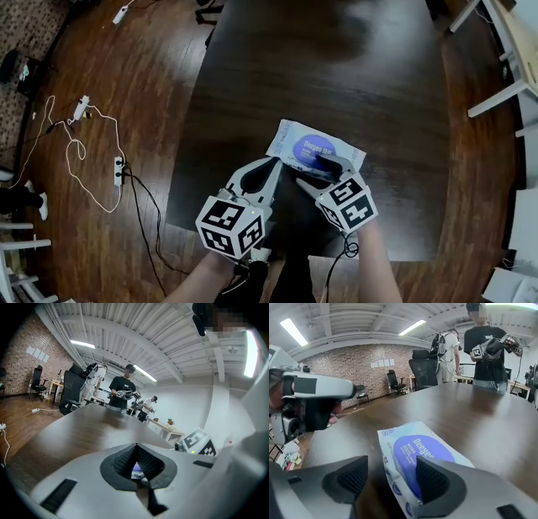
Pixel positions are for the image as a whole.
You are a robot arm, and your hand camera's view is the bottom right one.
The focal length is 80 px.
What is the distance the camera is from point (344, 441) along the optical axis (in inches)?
7.20

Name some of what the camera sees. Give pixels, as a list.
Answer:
- dark blue oval lid [425,452]

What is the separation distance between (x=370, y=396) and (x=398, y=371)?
1.85 metres

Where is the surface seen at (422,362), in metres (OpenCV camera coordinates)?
(0.311, -0.764, 1.202)

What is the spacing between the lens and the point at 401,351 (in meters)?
3.66

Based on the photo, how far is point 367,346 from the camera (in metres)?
2.66

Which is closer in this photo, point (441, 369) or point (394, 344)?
point (441, 369)

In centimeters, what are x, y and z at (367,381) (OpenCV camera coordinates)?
(-145.7, -124.5, 312.1)

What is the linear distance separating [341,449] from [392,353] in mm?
4318

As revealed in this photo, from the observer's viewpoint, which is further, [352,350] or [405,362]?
[405,362]

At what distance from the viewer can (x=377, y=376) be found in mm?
3340

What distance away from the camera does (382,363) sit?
329.1cm

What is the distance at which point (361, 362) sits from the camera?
272.6 centimetres

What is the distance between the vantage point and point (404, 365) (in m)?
4.00

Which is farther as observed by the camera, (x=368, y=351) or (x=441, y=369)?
(x=368, y=351)

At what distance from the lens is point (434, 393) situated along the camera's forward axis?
47.1 cm

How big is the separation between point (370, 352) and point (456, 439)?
390.6cm

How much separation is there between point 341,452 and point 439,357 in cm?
169.0
